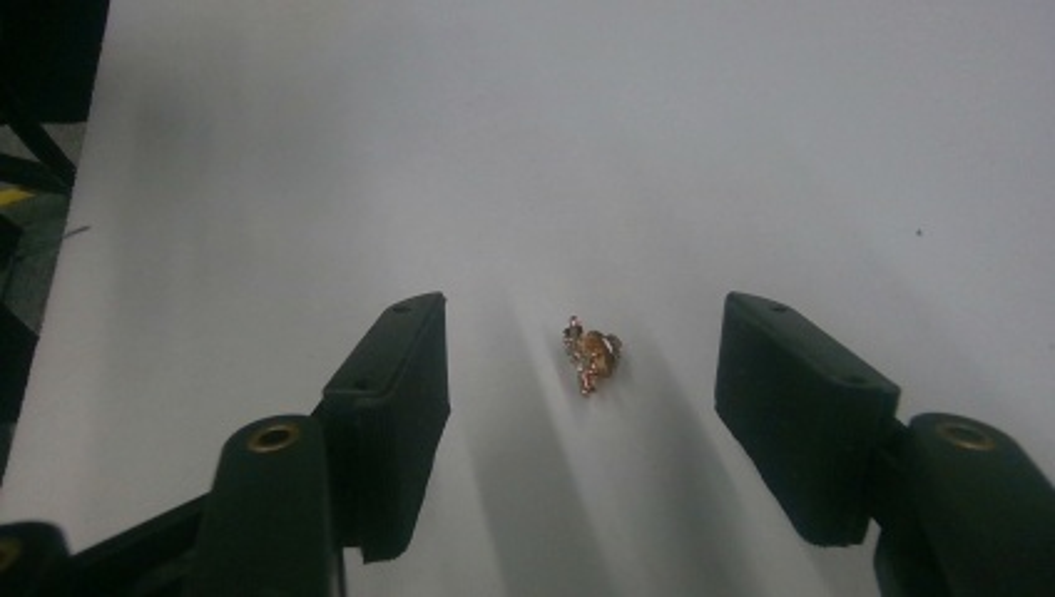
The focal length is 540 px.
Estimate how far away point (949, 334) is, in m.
0.12
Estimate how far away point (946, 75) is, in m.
0.17
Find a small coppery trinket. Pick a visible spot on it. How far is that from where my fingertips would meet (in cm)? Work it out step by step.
Where the fingertips would meet: at (569, 329), depth ≈ 11.2 cm
Small coppery trinket: at (590, 347), depth ≈ 12.3 cm
Ahead = object depth − fingertip depth = 12.3 − 11.2 = 1.1 cm
Right of the fingertips ≈ 0.6 cm
Down from the fingertips ≈ 0.5 cm
Straight-line distance = √(ahead² + right² + down²) = √(1.1² + 0.6² + 0.5²) = 1.3 cm
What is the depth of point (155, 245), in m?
0.16
